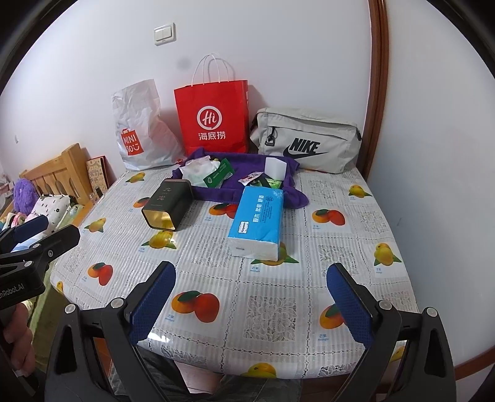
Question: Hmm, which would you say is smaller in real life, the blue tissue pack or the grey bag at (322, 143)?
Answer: the blue tissue pack

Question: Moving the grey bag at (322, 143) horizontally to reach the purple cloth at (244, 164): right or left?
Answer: left

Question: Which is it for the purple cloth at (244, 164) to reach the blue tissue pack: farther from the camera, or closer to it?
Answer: closer

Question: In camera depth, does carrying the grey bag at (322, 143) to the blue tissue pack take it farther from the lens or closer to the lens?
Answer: closer

